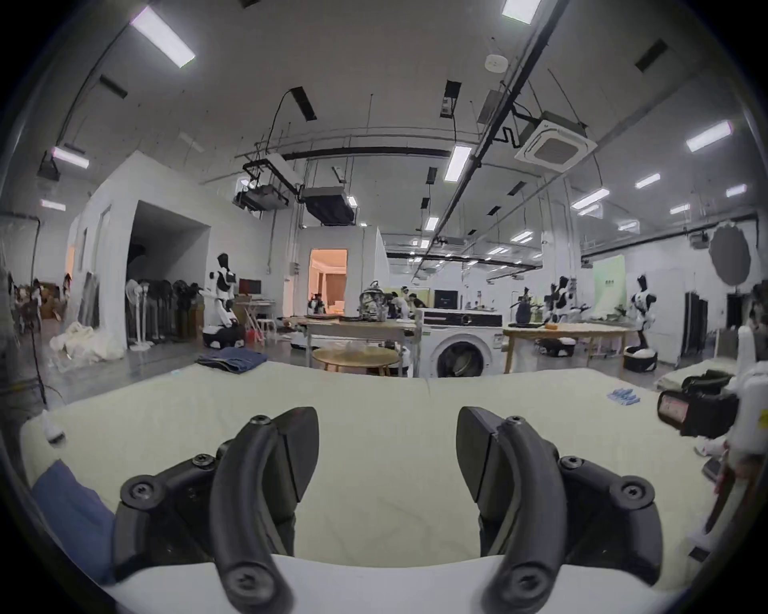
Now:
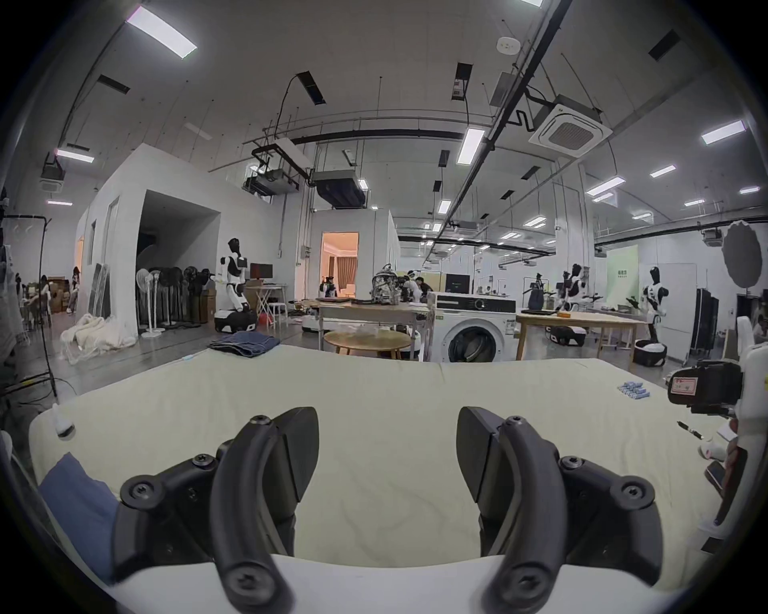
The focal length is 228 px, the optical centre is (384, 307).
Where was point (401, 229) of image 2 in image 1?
[389, 246]
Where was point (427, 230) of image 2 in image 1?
[415, 246]
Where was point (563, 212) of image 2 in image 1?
[549, 226]
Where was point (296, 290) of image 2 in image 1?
[284, 306]
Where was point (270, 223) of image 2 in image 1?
[259, 239]
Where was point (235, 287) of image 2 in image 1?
[224, 302]
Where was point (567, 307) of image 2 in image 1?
[555, 319]
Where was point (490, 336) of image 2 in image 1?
[478, 351]
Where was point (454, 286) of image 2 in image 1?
[443, 302]
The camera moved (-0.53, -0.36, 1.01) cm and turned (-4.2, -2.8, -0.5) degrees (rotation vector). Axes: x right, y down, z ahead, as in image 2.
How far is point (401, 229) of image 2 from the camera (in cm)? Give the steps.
Same point in image 1: (389, 246)
Lens distortion: small
With the camera's turn undone = (389, 246) rotated by (4.2, 2.8, 0.5) degrees = (401, 228)
Shift in y = 228 - 229 = -1 px, too small to triangulate
Estimated depth ≈ 846.2 cm
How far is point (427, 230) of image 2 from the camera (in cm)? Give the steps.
Same point in image 1: (415, 246)
Lens distortion: small
With the camera's turn undone = (415, 246) rotated by (4.2, 2.8, 0.5) degrees = (428, 227)
Shift in y = 227 - 230 = -3 px, too small to triangulate
Estimated depth ≈ 834.8 cm
